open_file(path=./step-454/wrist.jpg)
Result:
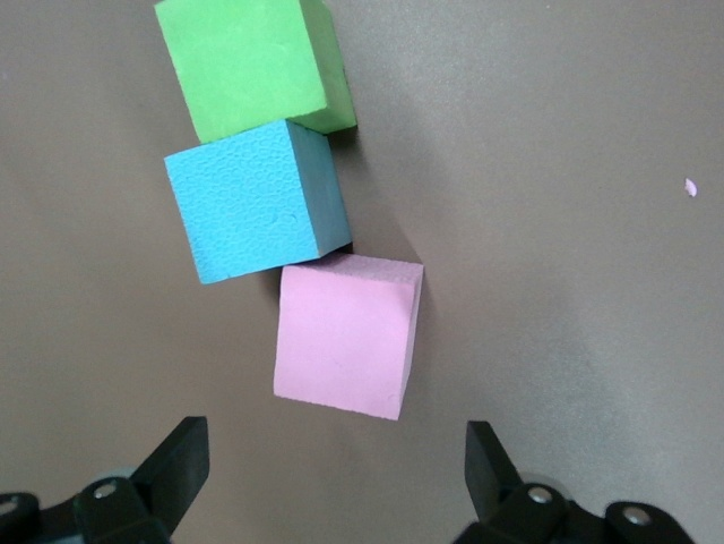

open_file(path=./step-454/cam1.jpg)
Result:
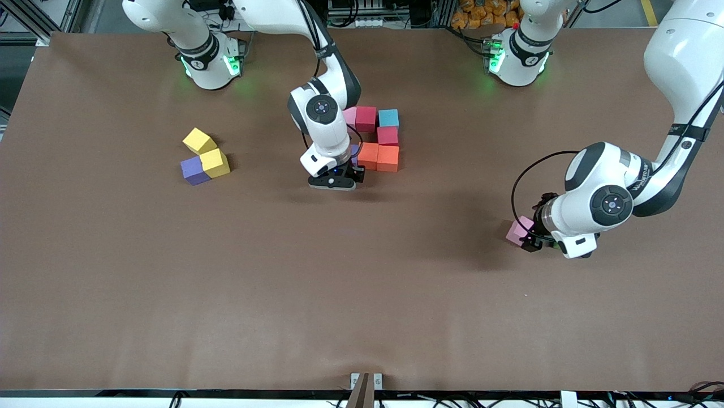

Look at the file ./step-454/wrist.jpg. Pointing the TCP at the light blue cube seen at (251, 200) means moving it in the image up.
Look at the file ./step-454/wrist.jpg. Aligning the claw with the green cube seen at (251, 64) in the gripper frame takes 3.6 centimetres to the left and 14.7 centimetres up.
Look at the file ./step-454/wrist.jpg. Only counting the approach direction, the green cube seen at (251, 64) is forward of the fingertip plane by 2.7 centimetres.
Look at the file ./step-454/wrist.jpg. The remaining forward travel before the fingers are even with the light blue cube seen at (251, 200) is 3.2 centimetres.
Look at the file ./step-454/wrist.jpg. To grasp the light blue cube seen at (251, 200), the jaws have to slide left.
